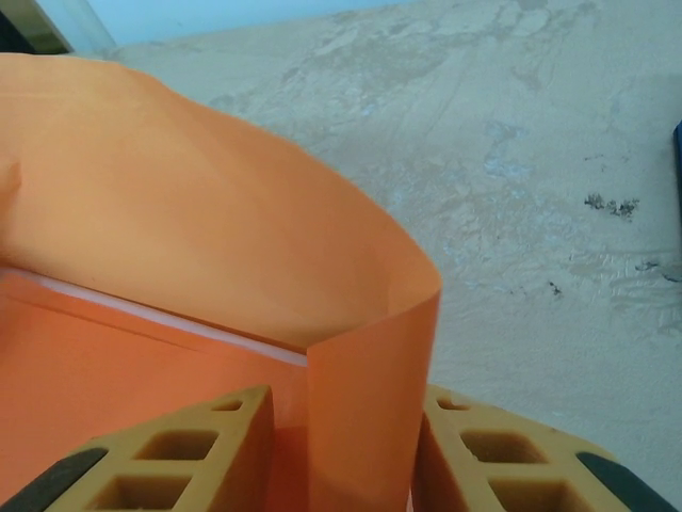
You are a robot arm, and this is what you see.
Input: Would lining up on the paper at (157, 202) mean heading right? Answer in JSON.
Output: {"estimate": false}
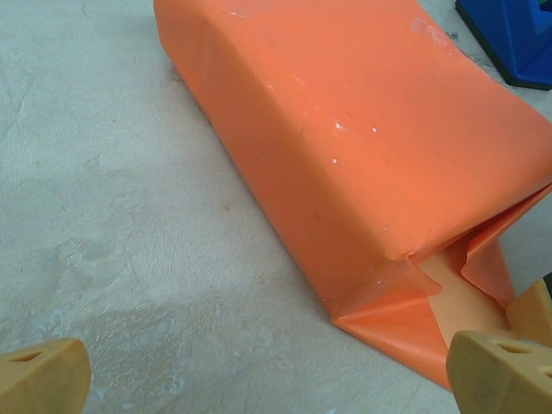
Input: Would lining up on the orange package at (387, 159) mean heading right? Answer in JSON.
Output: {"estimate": true}
